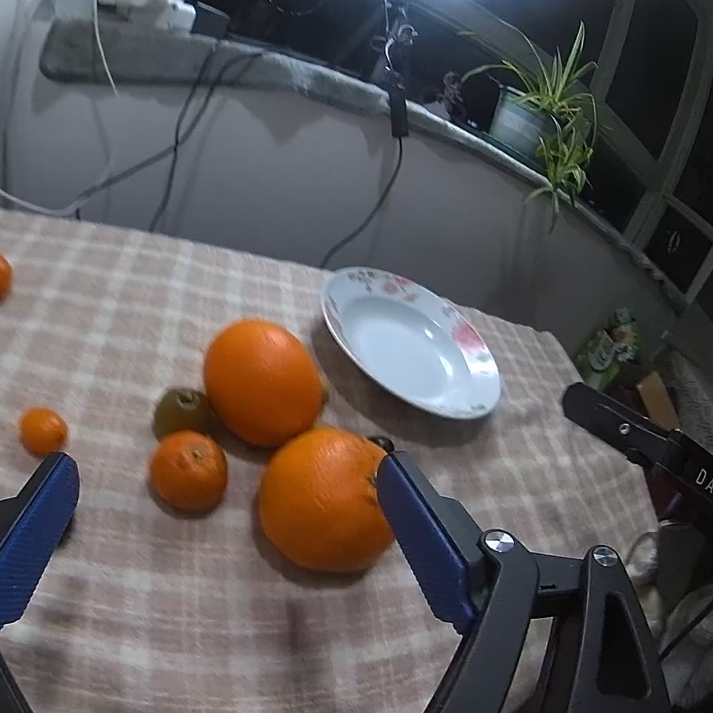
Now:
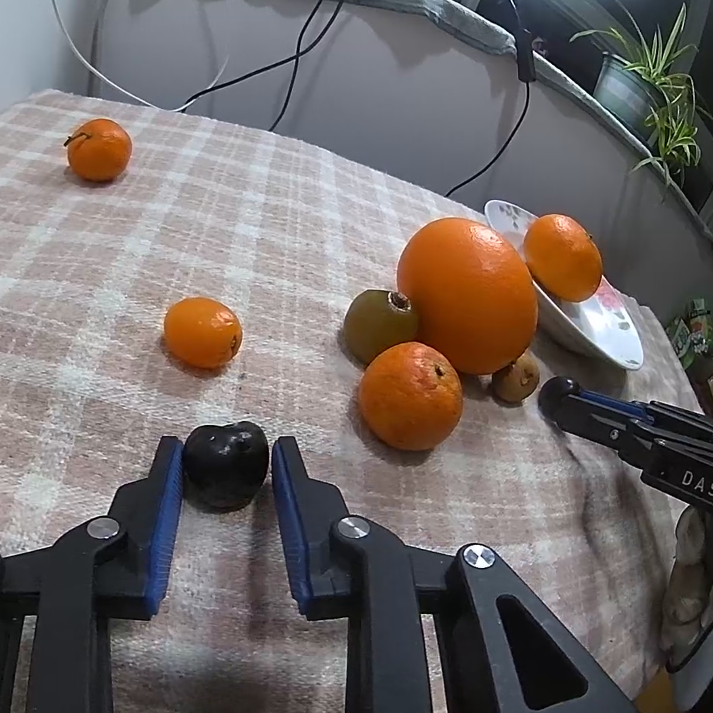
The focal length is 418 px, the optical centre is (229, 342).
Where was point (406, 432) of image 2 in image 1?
[176, 498]
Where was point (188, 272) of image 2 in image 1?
[44, 381]
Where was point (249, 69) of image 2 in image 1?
[138, 159]
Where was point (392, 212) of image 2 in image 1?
[237, 299]
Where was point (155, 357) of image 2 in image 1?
[16, 447]
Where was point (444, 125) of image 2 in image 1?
[323, 189]
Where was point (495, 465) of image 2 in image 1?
hidden
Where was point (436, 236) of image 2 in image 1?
[222, 341]
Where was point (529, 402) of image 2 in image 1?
hidden
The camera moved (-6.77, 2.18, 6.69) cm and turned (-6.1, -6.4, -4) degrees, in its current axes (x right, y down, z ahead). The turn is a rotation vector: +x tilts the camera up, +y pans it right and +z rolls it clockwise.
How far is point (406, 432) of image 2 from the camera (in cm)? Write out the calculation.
Match in image 1: (176, 498)
Lens distortion: too large to triangulate
Depth ~ 12.9 cm
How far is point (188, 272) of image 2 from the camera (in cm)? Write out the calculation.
Match in image 1: (44, 381)
Lens distortion: too large to triangulate
Depth ~ 18.3 cm
